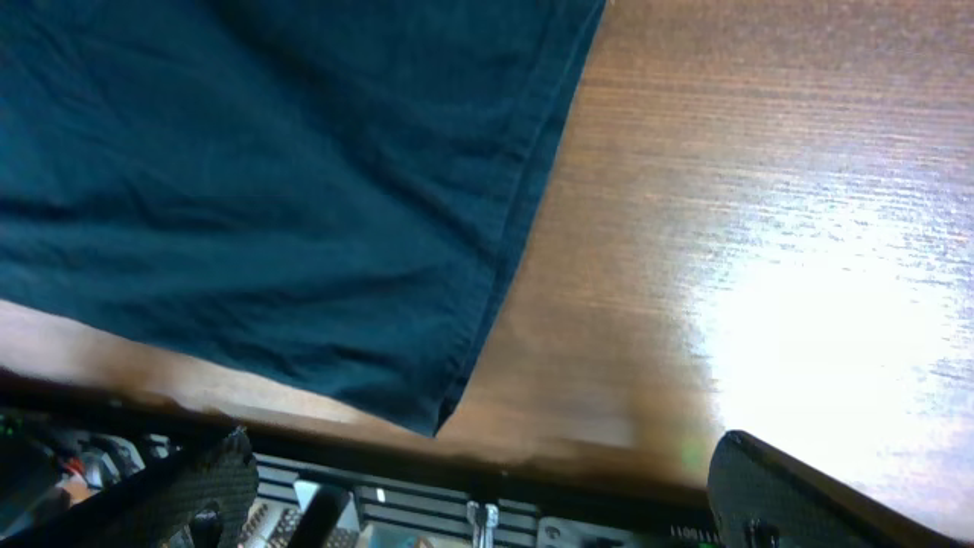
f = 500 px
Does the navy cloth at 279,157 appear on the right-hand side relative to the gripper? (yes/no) no
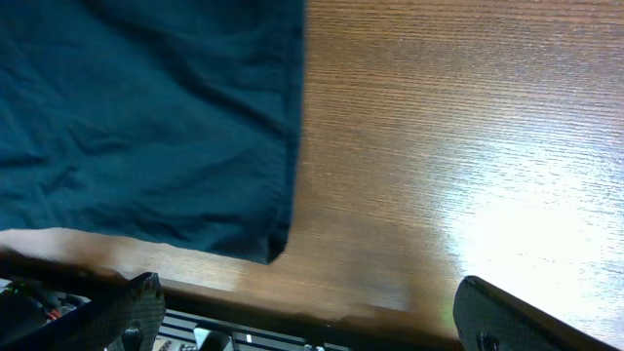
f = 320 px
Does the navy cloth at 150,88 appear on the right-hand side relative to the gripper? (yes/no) no
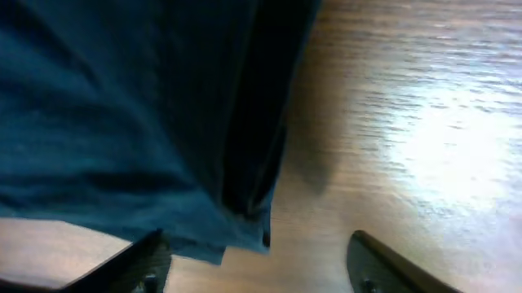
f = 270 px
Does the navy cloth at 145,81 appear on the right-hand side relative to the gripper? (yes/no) no
